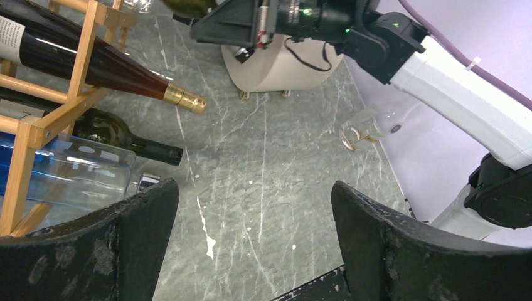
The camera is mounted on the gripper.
Which way should I jog the tool to line it up with the wine rack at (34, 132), left or right? Reply in plain English. -> For alignment with the wine rack, the direction of travel is left.
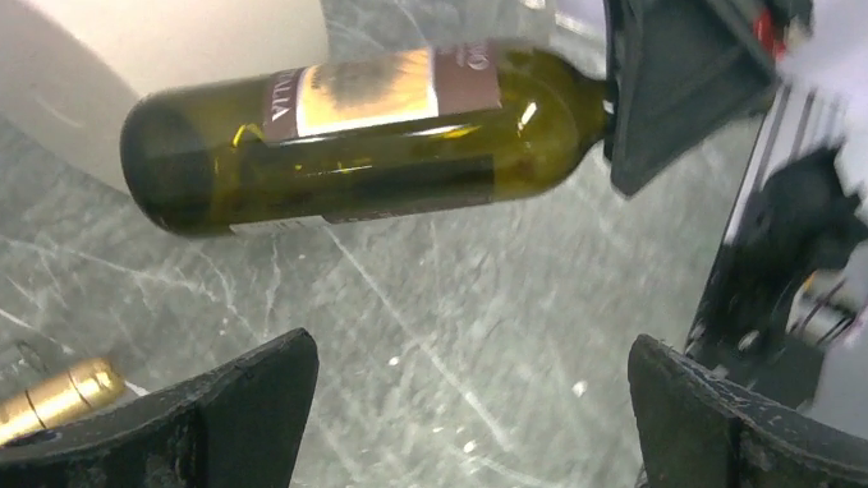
Which way should I jog the tool to line it up with the olive-green bottle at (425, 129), left or right? Reply in plain English. -> For alignment with the olive-green bottle, the direction of travel is left.
